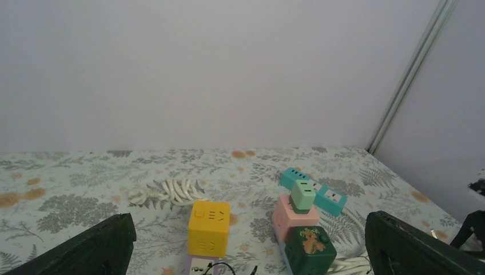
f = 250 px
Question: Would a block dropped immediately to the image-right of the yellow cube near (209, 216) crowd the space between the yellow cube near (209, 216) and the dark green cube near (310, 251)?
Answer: yes

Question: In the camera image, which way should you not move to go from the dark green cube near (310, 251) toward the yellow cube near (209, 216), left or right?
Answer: right

